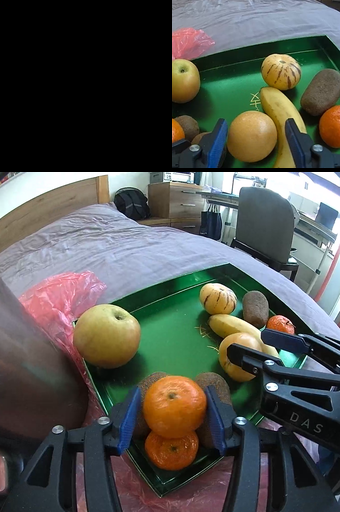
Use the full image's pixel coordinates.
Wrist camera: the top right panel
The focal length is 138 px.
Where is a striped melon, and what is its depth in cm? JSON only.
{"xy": [281, 72], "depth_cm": 16.2}
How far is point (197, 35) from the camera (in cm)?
26.7
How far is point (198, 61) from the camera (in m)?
0.232
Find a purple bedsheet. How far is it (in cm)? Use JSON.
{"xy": [249, 2], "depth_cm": 51.4}
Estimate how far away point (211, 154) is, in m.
0.073
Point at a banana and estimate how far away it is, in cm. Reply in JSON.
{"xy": [282, 114], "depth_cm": 13.3}
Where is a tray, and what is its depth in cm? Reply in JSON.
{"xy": [226, 87], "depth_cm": 20.8}
